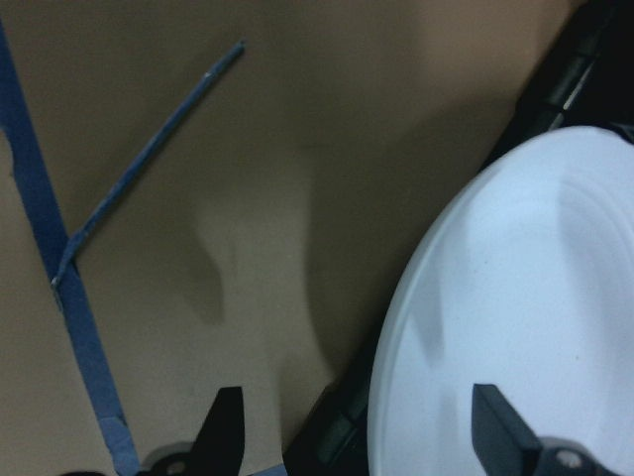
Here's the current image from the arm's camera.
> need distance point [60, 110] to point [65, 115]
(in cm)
about 0.2 centimetres
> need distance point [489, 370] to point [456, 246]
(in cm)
about 7.0 centimetres
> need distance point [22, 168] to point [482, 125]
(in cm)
about 17.6 centimetres
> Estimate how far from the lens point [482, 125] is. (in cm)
about 19.9 centimetres
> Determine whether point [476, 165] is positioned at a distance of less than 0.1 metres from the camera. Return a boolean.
false
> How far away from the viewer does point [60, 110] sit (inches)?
about 5.8 inches
